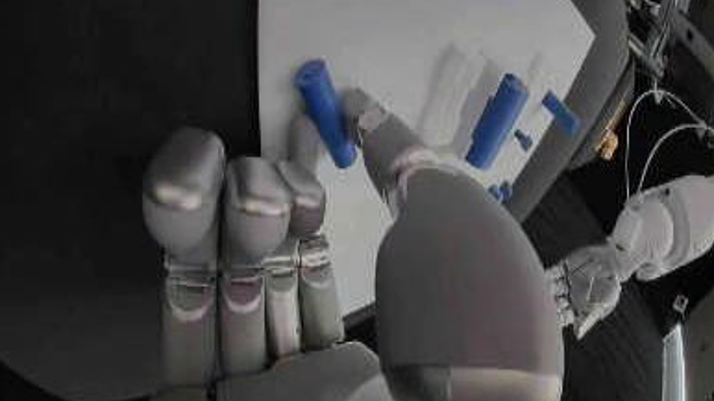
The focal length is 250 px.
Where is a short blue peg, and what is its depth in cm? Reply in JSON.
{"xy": [326, 113], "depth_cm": 11.7}
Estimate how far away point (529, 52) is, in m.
0.17
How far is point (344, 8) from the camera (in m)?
0.10
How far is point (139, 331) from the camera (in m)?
0.17
